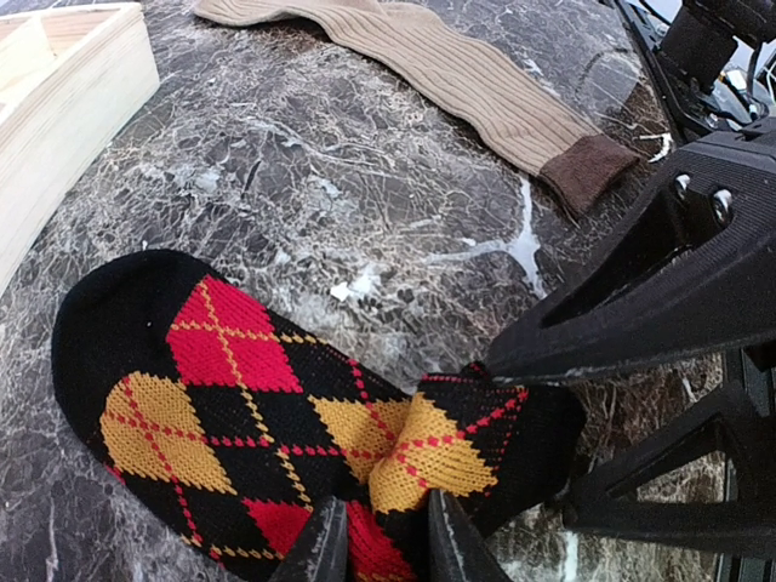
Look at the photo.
If y counts upward from the bottom of the image, does max(y of the beige striped sock at [458, 72], y of the argyle sock at [227, 415]) equal the y of the beige striped sock at [458, 72]? Yes.
Wedging a spacer between the argyle sock at [227, 415] and the beige striped sock at [458, 72], should it be placed just right or left of the beige striped sock at [458, 72] in the image? Left.
With pixel x growing to the right, is the x of the beige striped sock at [458, 72] minus the x of the argyle sock at [227, 415] negative or positive? Positive.
